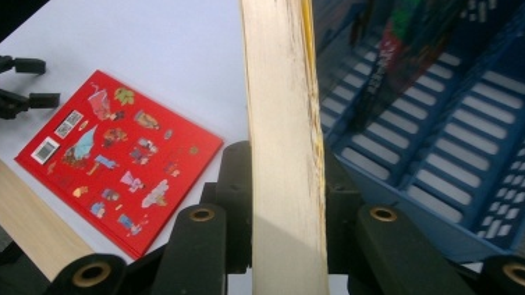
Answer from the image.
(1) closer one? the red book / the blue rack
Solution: the blue rack
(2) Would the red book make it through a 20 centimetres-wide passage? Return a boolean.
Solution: true
